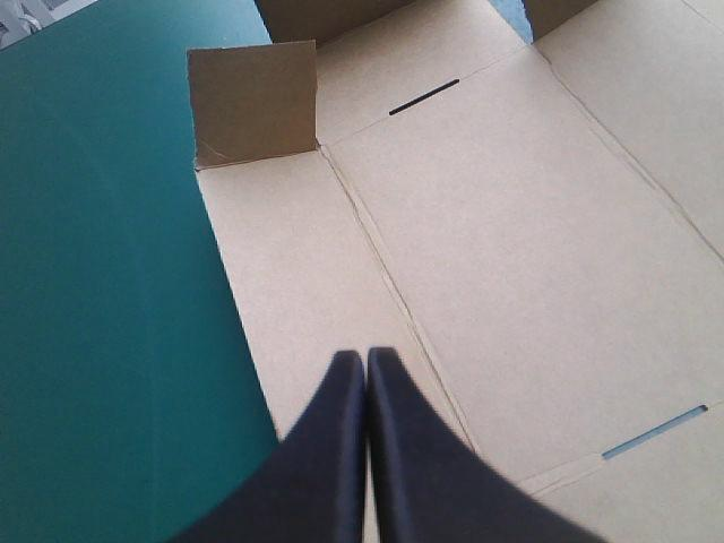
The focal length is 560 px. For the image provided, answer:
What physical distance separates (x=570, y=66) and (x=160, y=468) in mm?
392

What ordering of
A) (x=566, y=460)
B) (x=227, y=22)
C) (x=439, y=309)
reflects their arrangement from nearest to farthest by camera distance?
(x=566, y=460)
(x=439, y=309)
(x=227, y=22)

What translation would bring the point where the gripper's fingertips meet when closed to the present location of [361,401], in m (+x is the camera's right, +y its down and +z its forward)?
(-0.001, -0.005, -0.025)

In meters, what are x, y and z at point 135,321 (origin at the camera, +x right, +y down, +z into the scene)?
(-0.159, 0.056, 0.402)

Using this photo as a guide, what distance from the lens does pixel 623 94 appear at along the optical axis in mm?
391

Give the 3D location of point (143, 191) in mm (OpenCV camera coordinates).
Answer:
(-176, -43, 461)

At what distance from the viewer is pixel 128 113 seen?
0.511 metres

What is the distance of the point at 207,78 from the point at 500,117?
206 mm

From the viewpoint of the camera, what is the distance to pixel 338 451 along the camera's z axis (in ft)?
0.258

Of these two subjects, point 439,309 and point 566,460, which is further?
point 439,309

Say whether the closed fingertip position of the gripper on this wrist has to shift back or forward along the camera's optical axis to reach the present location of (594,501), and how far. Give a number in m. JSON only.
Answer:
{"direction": "forward", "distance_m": 0.164}

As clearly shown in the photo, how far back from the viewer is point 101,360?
15.51 inches

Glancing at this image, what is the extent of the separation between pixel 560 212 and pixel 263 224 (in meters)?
0.199

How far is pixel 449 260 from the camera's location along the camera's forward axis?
364mm

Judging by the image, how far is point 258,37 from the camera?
518 millimetres

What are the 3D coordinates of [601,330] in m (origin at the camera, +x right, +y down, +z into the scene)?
(0.139, 0.050, 0.321)

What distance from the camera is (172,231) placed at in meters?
0.433

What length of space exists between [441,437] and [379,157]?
0.348m

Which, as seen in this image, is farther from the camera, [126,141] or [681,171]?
[126,141]

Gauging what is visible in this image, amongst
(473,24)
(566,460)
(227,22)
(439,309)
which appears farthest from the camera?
(227,22)

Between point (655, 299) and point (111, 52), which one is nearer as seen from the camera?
point (655, 299)

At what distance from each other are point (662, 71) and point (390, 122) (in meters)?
0.191

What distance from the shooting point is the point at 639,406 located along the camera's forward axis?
0.981 ft

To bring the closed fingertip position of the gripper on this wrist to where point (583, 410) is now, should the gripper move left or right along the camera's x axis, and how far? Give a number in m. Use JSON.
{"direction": "right", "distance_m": 0.120}

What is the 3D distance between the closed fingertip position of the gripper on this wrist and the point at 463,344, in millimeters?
227

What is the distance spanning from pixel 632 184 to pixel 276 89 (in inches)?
9.50

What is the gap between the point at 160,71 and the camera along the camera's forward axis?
529mm
